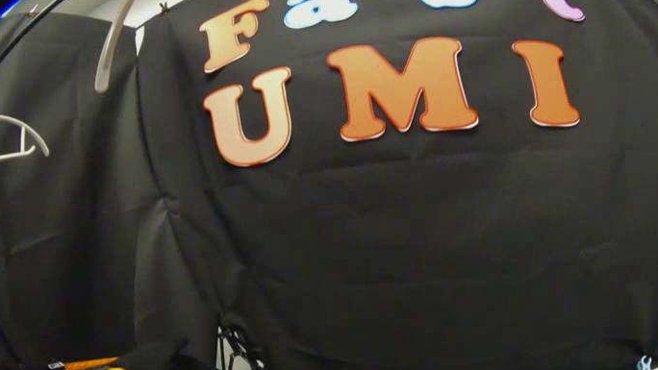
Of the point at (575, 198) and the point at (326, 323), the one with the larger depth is the point at (326, 323).
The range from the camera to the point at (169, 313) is 91 cm.
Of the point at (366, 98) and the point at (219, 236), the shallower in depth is the point at (366, 98).
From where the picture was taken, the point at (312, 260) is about 93 cm away.
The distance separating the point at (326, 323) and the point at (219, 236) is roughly 53 cm.
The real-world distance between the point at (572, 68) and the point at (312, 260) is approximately 109 cm.
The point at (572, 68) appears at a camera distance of 67 cm.
